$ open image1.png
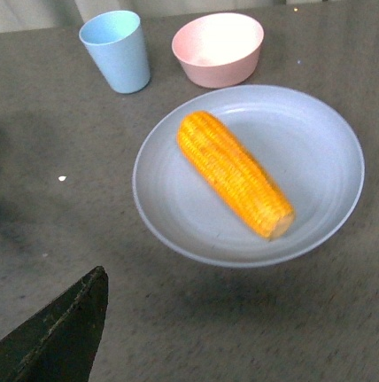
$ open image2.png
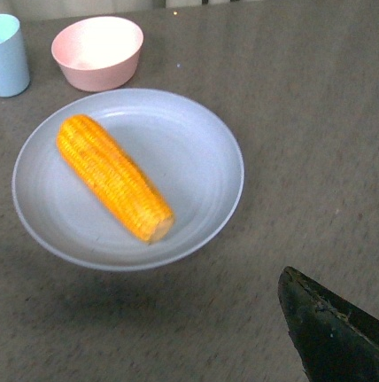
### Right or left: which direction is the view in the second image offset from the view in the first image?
right

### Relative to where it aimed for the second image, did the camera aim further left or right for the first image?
left

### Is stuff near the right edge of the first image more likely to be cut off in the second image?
no

